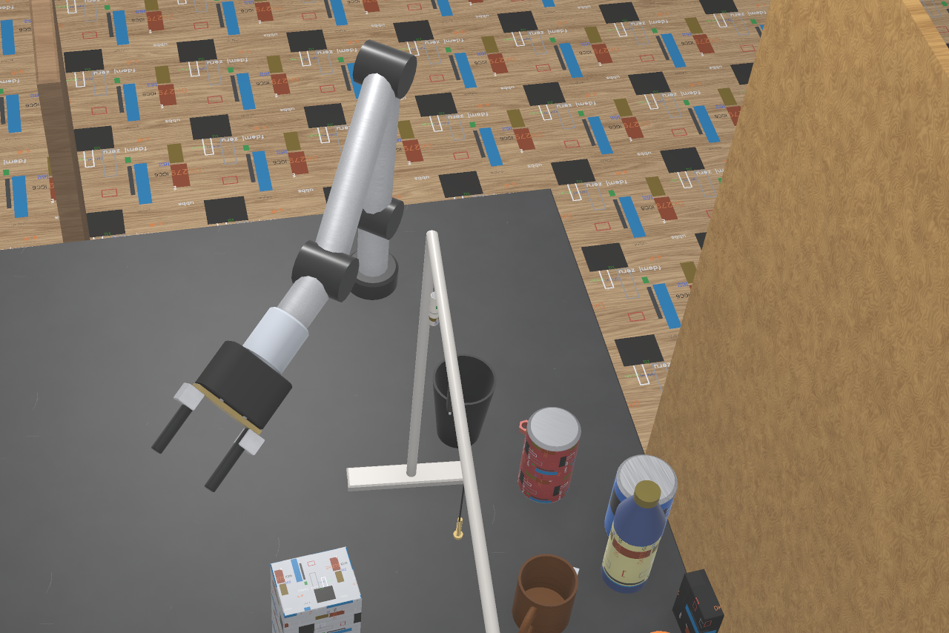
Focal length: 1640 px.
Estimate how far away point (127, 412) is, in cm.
209.2
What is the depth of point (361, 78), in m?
1.97
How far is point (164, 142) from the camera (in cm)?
373.6
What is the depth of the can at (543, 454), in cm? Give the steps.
Physical size ~ 6.5 cm
Endpoints: (522, 450), (575, 460)
Apparent size = sqrt((575 - 522)**2 + (460 - 450)**2) = 54 px
Distance from the camera = focal length * physical size / apparent size = 1640 * 6.5 / 54 = 197.4 cm
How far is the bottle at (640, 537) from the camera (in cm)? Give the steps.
Physical size ~ 5.6 cm
Endpoints: (611, 529), (658, 543)
Apparent size = sqrt((658 - 611)**2 + (543 - 529)**2) = 49 px
Distance from the camera = focal length * physical size / apparent size = 1640 * 5.6 / 49 = 187.4 cm
